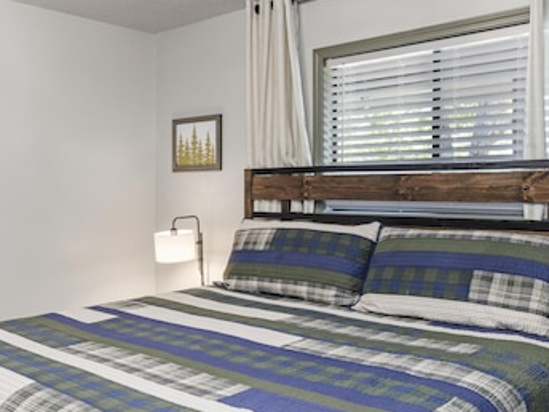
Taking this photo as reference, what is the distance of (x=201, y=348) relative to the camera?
2.03 meters

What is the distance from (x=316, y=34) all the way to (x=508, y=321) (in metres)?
1.98

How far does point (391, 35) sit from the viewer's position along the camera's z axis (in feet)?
10.8

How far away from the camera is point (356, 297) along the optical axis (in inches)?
111

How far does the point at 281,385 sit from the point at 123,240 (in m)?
2.77

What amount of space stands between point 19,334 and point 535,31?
2.46m

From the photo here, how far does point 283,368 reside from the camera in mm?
1856

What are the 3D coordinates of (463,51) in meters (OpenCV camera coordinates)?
(0.93, -0.77, 3.11)

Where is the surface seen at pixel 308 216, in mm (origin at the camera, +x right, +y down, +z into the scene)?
(188, 58, 3518)

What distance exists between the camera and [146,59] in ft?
14.3

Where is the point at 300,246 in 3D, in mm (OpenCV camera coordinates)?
(123, 202, 3039)

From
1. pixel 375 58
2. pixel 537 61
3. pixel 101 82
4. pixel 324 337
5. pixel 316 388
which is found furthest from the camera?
pixel 101 82

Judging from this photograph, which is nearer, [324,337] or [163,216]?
[324,337]

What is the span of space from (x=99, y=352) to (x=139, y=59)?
287 centimetres

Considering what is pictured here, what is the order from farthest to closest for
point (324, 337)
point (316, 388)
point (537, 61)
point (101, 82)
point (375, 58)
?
point (101, 82), point (375, 58), point (537, 61), point (324, 337), point (316, 388)

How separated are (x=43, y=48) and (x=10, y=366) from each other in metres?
2.54

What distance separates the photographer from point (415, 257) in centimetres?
267

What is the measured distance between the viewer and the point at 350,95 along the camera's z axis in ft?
11.6

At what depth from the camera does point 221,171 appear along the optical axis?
404 centimetres

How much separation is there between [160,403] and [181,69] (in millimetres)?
3138

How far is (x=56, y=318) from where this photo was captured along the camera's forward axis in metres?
2.40

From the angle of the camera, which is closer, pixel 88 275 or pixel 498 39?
pixel 498 39

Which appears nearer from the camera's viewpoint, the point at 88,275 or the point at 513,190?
the point at 513,190
